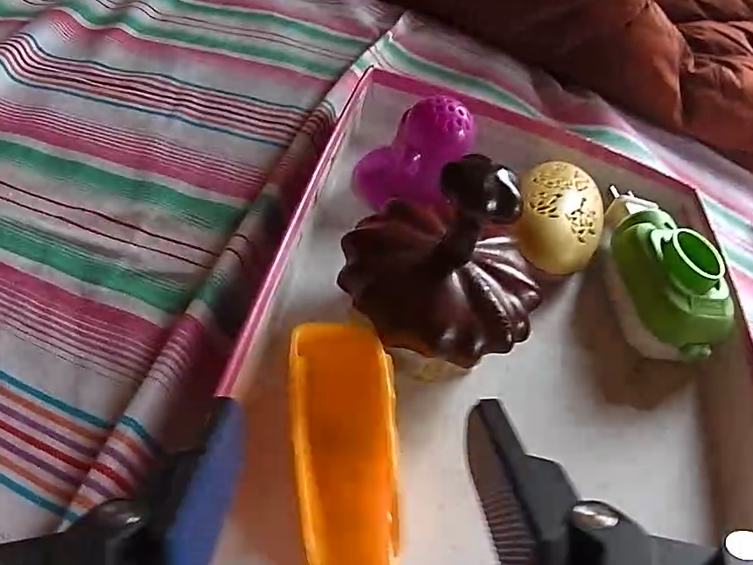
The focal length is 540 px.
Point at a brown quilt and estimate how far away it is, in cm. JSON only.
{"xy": [724, 60], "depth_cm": 37.6}
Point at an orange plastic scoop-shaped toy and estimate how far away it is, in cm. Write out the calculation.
Location: (340, 369)
Edges: (294, 458), (396, 454)
Size in pixels = sqrt((396 - 294)^2 + (458 - 454)^2) = 102 px
True size: about 2.5 cm
Distance = focal length * true size / size in pixels = 540 * 2.5 / 102 = 13.2 cm
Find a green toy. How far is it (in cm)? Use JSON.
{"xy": [665, 274], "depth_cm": 18.2}
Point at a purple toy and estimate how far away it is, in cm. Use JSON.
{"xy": [437, 128], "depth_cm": 20.4}
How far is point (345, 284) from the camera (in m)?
0.161
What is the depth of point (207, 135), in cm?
24.0
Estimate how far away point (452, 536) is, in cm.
13.8
